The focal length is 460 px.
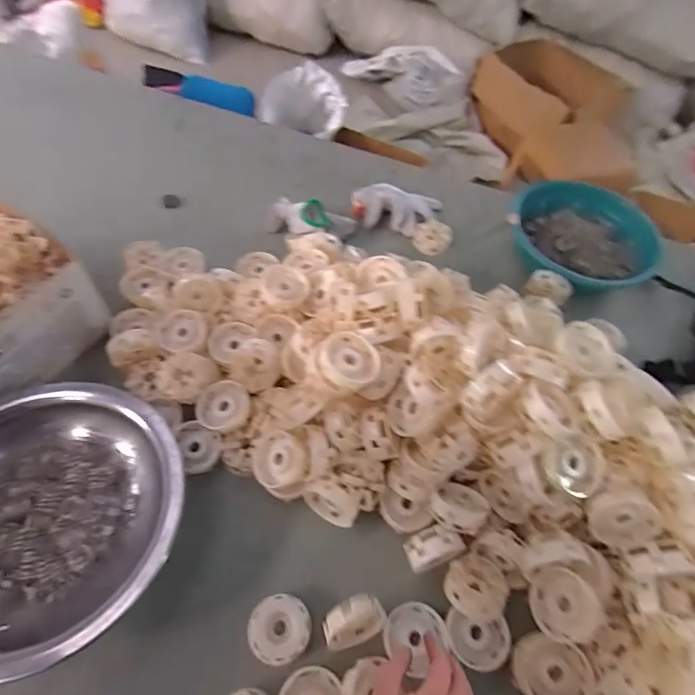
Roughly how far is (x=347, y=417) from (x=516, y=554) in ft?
0.788

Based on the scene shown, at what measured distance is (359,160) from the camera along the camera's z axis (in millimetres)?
1029

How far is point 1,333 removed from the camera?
547 mm

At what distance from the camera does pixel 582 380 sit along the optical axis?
53.7 cm

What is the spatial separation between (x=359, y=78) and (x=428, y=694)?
2.576 m

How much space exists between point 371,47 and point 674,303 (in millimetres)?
2320

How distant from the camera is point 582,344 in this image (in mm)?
562

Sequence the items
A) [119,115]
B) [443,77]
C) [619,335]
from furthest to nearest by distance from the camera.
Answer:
[443,77], [119,115], [619,335]

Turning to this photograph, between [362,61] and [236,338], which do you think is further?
[362,61]

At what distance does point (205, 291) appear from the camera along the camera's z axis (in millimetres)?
687

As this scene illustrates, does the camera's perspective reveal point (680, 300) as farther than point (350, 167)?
No

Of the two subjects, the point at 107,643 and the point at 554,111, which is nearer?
the point at 107,643

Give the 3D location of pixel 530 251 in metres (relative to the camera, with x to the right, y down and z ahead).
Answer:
(0.323, -0.170, 0.809)

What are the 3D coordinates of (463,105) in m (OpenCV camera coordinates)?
(0.540, -1.126, 2.124)

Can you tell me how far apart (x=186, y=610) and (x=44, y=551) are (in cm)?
17.2

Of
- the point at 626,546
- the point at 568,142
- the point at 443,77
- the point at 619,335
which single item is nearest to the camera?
the point at 626,546

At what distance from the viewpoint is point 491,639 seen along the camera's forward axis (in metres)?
0.509

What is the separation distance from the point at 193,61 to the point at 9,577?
8.496 feet

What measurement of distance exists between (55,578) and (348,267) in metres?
0.507

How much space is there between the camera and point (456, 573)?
0.524 meters

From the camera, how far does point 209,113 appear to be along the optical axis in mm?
1045

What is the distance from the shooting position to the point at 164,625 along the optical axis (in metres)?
0.522

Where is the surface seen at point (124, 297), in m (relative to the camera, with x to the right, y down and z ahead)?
(-0.359, -0.080, 0.736)
